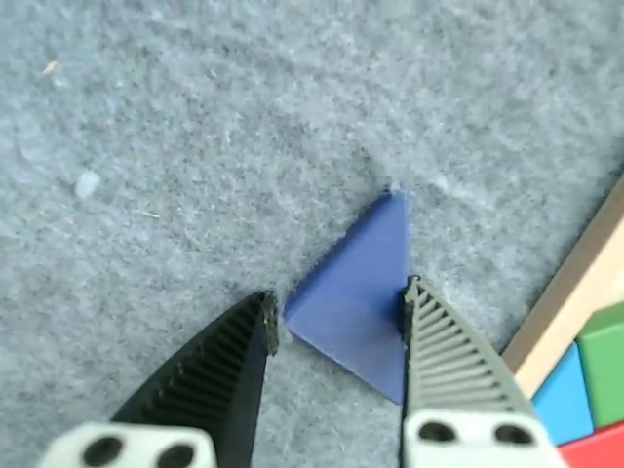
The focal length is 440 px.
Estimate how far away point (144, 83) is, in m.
0.10
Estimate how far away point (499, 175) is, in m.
0.12
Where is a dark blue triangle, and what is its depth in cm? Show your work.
Position in the image: (345, 311)
Endpoints: (293, 293), (400, 298)
Apparent size = sqrt((400 - 293)^2 + (298 - 293)^2) = 107 px
Real size ≈ 2.8 cm
Depth = focal length * real size / apparent size = 440 * 2.8 / 107 = 11.5 cm
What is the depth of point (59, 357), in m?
0.12
